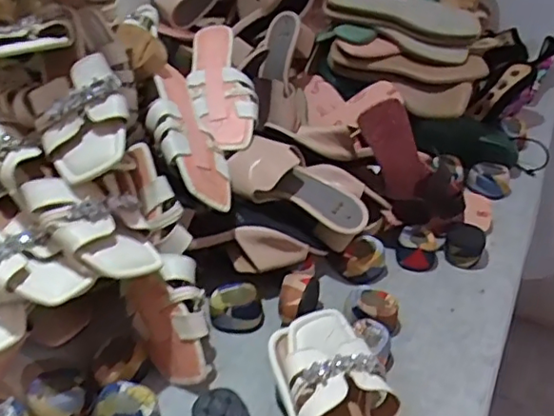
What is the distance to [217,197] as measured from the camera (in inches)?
26.05

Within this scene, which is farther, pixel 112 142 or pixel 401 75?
pixel 401 75

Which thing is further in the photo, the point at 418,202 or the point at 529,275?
the point at 529,275

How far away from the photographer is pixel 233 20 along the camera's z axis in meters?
0.994

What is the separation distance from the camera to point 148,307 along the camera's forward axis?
61.8 centimetres

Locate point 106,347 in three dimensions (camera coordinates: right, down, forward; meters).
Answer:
(-0.177, 0.145, 0.608)

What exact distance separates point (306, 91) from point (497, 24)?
42.6 cm

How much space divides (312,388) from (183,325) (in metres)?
0.145

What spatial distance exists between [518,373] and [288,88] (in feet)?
3.571

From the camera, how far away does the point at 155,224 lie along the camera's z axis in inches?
23.85

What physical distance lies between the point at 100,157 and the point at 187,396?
259 millimetres

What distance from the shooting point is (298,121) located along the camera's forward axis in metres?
0.853

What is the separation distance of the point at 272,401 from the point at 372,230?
0.908 feet

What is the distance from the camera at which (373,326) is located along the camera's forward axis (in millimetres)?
646

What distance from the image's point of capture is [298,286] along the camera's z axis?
2.235ft

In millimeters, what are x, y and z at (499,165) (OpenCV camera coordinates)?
(352, -68, 938)

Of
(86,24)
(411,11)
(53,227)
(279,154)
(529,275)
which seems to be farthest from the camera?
(529,275)

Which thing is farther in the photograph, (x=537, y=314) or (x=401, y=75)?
(x=537, y=314)

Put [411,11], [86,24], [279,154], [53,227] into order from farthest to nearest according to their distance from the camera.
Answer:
[411,11] → [279,154] → [86,24] → [53,227]

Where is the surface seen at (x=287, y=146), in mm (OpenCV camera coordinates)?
(14, -78, 746)

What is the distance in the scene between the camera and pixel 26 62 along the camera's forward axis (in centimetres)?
67.7

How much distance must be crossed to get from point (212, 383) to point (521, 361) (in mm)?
1183

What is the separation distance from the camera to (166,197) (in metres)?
0.608
